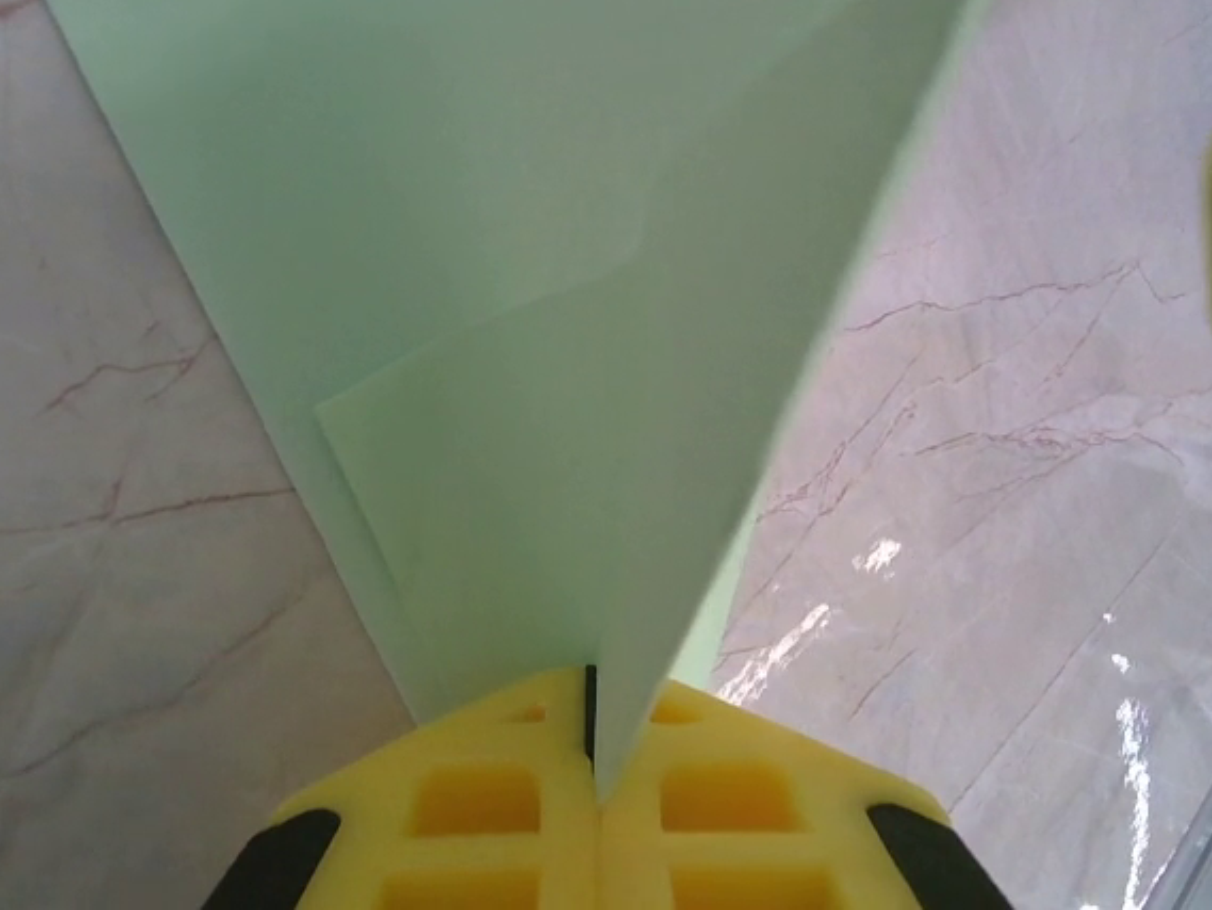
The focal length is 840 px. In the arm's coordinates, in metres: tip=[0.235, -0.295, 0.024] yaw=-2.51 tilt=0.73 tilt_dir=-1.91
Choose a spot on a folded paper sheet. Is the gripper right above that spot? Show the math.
Folded paper sheet: pixel (561, 205)
Where the gripper would land: (561, 695)
Error right in the picture: about 0.001 m
Error up in the picture: about 0.057 m
Picture right, in the arm's axes = (cos(yaw), sin(yaw)) = (cos(-2.51), sin(-2.51)) = (-0.807, -0.590)
Picture up, in the arm's axes = (-sin(yaw), cos(yaw)) = (0.590, -0.807)
Move = error right * picture right + error up * picture up = 0.001 * (-0.807, -0.590) + 0.057 * (0.590, -0.807) = (0.033, -0.047) m
Target = tip + move = (0.235, -0.295) + (0.033, -0.047) = (0.268, -0.342) m
Length of the move = sqrt(0.033^2 + (-0.047)^2) = 0.057 m
Lined up (within 0.02 m)? 0.057 >= 0.02, so no
